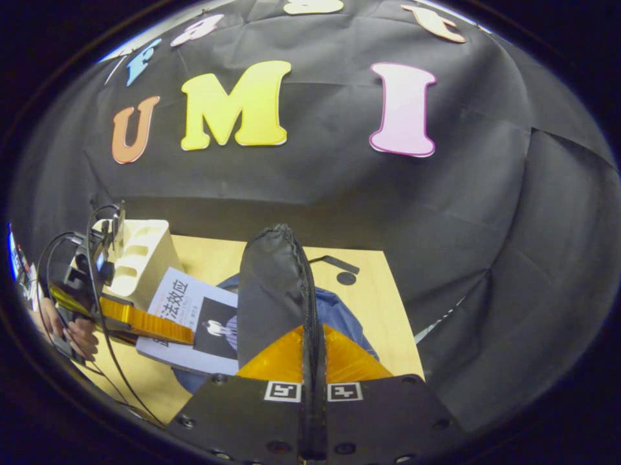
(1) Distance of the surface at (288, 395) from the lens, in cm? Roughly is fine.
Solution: Approx. 6cm
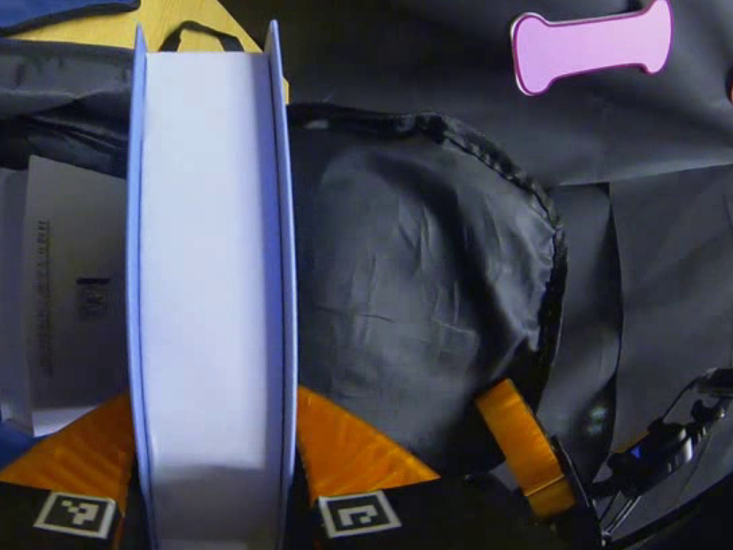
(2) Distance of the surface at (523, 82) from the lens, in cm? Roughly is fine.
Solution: Approx. 55cm
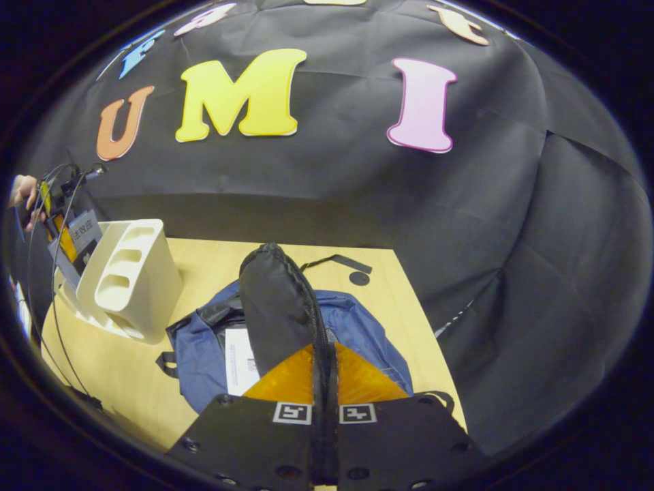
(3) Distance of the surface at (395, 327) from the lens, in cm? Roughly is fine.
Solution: Approx. 46cm
